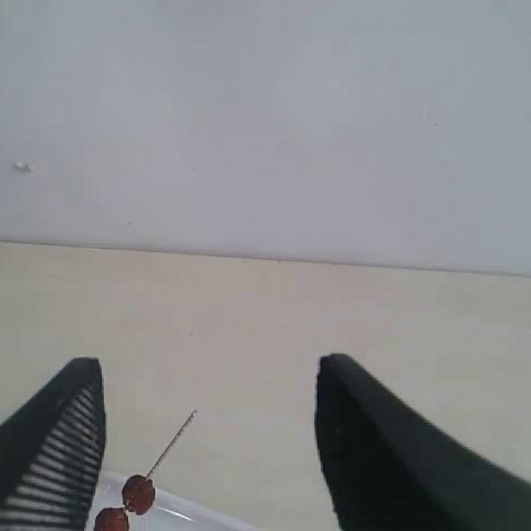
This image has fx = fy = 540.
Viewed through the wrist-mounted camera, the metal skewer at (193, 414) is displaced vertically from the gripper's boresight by 23.3 centimetres down.
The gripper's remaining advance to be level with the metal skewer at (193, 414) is 29.5 centimetres.
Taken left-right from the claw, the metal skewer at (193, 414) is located 0.9 centimetres left.
